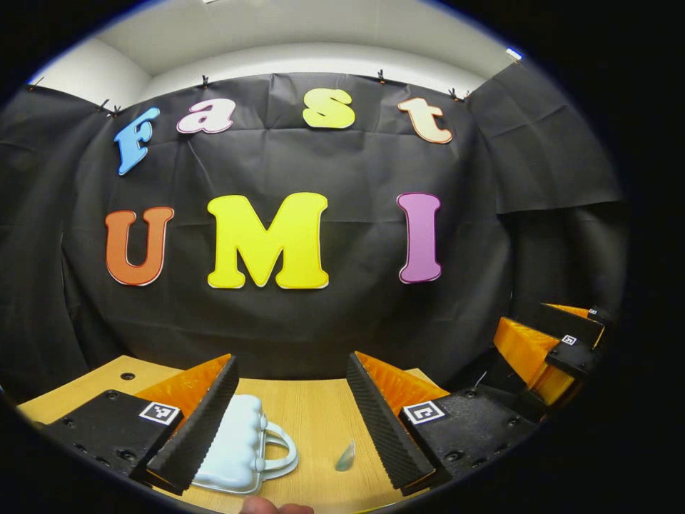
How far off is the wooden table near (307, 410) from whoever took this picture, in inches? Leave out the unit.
17.6
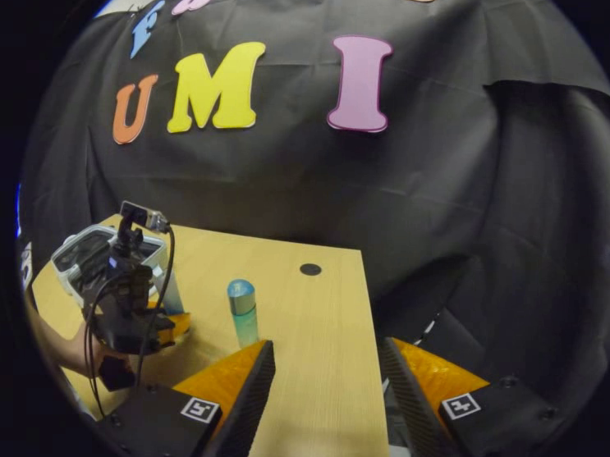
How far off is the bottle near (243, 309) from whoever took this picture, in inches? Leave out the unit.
12.4
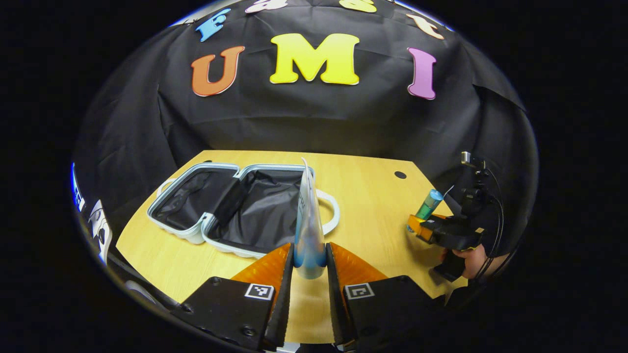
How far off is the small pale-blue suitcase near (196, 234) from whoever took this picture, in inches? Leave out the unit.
9.7
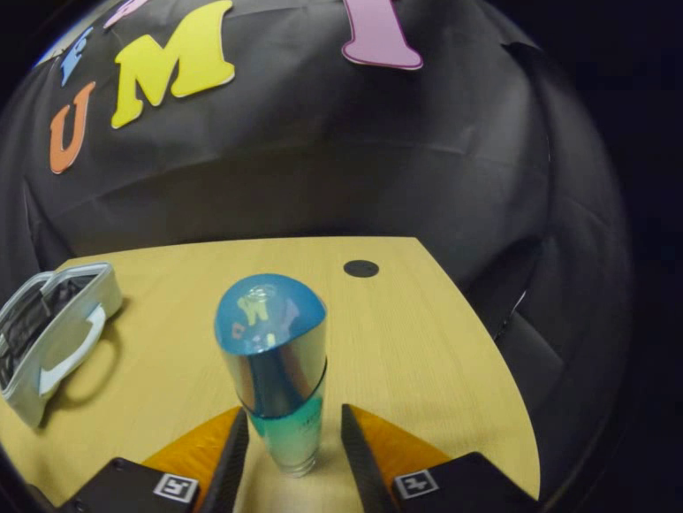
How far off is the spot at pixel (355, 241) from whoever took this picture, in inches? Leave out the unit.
21.0
